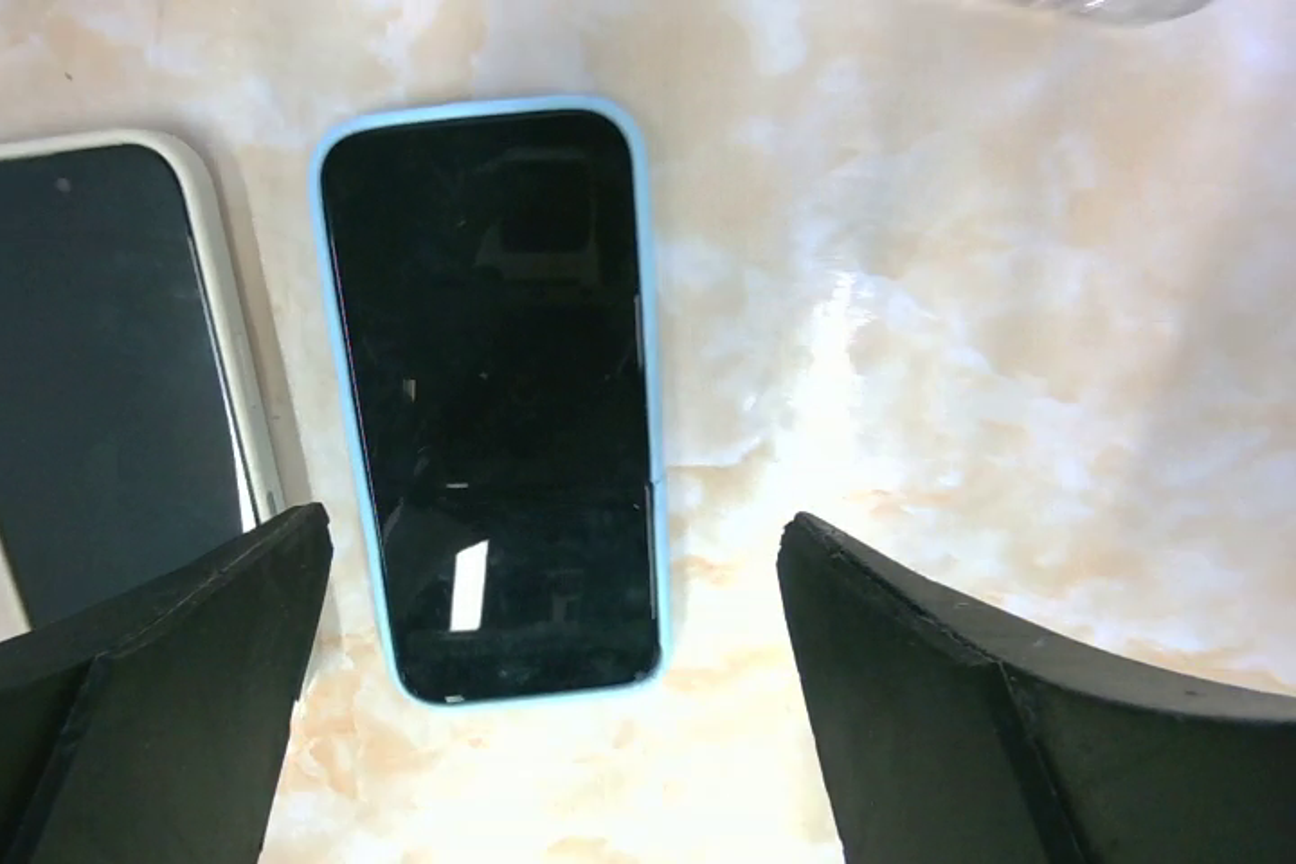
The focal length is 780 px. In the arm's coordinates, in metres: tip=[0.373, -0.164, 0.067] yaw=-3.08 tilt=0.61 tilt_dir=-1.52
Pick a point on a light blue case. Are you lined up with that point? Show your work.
Light blue case: at (490, 396)
Spot straight below the gripper: (544, 467)
Offset right in the image ≈ -0.013 m
Offset up in the image ≈ 0.018 m
Image right, in the arm's axes = (cos(yaw), sin(yaw)) = (cos(-3.08), sin(-3.08)) = (-0.998, -0.062)
Image up, in the arm's axes = (-sin(yaw), cos(yaw)) = (0.062, -0.998)
Move = offset right × image right + offset up × image up = -0.013 × (-0.998, -0.062) + 0.018 × (0.062, -0.998) = (0.014, -0.017) m
Target = tip + move = (0.373, -0.164) + (0.014, -0.017) = (0.387, -0.181) m
Length of the move = √(0.014² + (-0.017)²) = 0.022 m
Lined up (within 0.02 m)? 0.022 ≥ 0.02, so no
